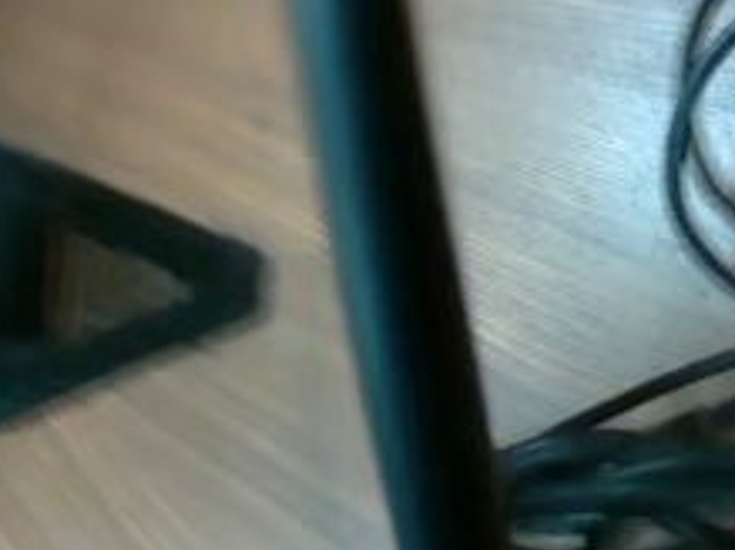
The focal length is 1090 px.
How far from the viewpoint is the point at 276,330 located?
17.19 inches

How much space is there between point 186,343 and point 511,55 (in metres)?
0.194

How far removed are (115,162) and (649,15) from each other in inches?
11.34

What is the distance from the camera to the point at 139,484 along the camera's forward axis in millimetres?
477

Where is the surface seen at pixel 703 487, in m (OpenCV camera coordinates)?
(0.078, 0.049, 0.242)

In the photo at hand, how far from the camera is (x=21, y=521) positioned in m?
0.532

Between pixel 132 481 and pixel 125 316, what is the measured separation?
10.63 inches

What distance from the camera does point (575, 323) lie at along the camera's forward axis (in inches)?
13.41

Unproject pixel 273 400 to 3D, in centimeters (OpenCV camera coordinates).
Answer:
(-3.5, 4.9, 42.9)

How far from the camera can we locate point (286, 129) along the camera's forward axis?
0.460 meters

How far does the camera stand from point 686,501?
244 mm

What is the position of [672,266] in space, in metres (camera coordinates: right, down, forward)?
(0.093, -0.003, 0.321)

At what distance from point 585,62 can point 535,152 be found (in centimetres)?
3.4

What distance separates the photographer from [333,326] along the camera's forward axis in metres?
0.416

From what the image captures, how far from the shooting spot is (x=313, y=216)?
0.437 m

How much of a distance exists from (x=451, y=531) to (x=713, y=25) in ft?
0.976

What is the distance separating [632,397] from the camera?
12.55 inches
